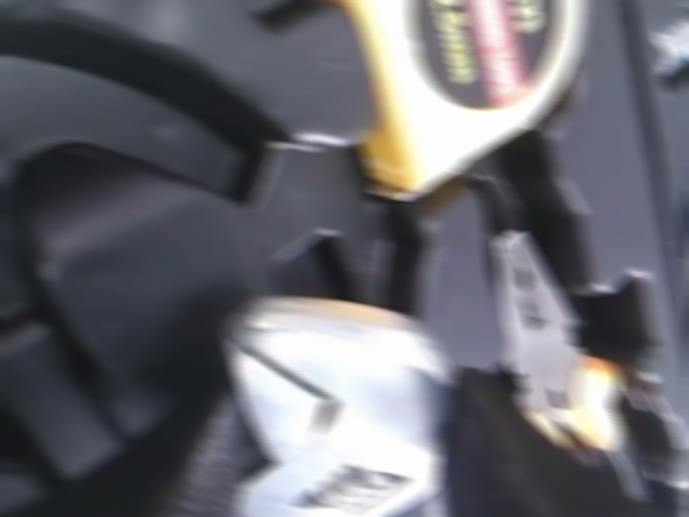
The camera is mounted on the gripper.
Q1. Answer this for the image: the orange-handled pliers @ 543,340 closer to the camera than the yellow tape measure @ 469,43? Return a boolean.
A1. false

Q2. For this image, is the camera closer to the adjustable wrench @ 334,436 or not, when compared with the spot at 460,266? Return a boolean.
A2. true

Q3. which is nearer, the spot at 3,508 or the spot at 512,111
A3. the spot at 3,508

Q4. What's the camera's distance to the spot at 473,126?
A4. 13.7 centimeters

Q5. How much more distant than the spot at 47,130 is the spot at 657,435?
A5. 9.7 centimeters

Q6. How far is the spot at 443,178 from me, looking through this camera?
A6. 14.4 centimeters

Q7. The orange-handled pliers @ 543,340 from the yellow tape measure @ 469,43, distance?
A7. 8.7 centimeters

